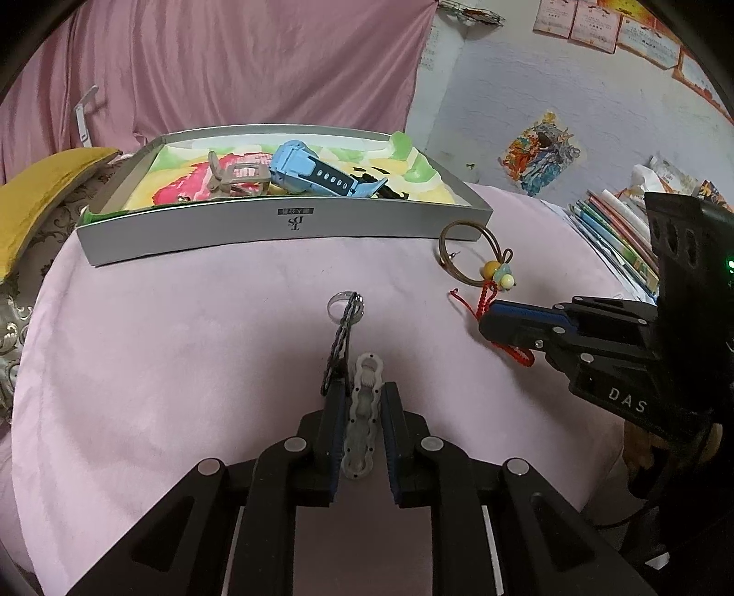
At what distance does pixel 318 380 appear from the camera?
0.425 feet

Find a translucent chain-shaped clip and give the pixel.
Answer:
[365,413]

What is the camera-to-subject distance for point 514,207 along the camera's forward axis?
1.219 ft

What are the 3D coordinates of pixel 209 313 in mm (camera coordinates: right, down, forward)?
(-83, -3, 137)

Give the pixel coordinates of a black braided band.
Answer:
(338, 349)

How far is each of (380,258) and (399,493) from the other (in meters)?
0.159

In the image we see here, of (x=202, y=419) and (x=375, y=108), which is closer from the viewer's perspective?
(x=202, y=419)

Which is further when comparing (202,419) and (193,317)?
(193,317)

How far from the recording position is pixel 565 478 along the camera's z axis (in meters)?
0.119

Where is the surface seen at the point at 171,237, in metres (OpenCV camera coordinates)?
(-0.123, -0.053, 0.146)

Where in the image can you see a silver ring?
(337, 305)

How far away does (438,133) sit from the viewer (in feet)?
4.025

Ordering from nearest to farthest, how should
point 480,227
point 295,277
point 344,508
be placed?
point 344,508 → point 295,277 → point 480,227

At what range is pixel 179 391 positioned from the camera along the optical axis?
10.7 cm

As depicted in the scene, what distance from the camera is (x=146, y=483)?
7.8cm

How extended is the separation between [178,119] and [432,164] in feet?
3.857

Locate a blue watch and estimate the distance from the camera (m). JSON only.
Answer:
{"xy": [312, 177], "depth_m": 0.190}

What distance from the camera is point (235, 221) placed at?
157 mm

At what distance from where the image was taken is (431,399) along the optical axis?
0.449 feet

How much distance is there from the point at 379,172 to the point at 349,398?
284 millimetres

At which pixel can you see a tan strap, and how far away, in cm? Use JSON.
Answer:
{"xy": [234, 179], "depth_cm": 16.4}

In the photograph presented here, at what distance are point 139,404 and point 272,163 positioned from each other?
186 millimetres

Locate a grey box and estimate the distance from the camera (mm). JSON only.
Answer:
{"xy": [294, 229], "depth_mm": 180}
